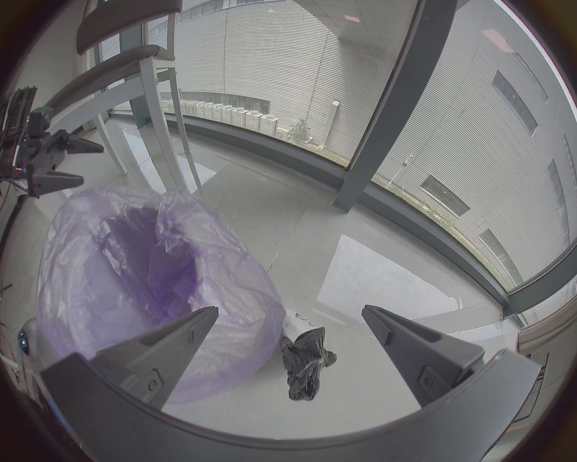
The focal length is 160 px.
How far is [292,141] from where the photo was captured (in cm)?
59.4

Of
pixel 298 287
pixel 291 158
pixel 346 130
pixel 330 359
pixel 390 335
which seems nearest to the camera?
pixel 390 335

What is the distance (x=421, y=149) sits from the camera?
371 millimetres

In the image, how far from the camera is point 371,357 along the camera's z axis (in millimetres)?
299

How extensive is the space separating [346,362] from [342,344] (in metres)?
0.049

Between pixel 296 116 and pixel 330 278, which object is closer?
pixel 330 278

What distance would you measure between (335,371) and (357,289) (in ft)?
0.709

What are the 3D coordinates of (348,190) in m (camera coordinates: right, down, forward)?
(0.186, -0.127, 0.458)

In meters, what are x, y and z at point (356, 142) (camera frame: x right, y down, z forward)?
(0.236, -0.310, 0.474)

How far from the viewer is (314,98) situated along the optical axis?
430mm

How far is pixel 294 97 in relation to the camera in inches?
17.97

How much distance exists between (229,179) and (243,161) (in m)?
0.119

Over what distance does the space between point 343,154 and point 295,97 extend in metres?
0.278

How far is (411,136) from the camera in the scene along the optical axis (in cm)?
36.5

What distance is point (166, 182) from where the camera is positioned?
483mm

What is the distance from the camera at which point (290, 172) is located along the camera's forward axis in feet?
1.945

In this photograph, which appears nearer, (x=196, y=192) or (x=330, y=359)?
(x=330, y=359)

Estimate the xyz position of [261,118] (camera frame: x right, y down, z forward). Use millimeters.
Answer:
(-115, -483, 572)

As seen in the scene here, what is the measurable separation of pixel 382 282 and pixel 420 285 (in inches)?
6.93

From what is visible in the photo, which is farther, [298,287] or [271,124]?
[271,124]

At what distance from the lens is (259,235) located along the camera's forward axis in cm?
43.4

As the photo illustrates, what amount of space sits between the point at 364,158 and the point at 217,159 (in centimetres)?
56.0

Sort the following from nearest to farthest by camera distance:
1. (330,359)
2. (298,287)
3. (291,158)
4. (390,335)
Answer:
(390,335)
(330,359)
(298,287)
(291,158)
